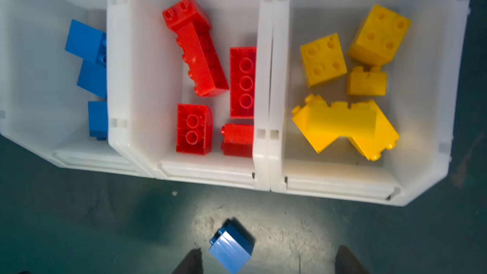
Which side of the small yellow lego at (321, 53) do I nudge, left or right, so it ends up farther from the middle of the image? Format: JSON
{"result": "left"}

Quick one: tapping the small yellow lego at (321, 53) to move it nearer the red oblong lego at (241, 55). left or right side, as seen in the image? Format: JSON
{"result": "right"}

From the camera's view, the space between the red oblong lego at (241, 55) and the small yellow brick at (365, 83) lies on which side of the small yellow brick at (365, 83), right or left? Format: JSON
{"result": "left"}

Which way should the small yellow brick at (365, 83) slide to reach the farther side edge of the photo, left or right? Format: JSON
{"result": "left"}

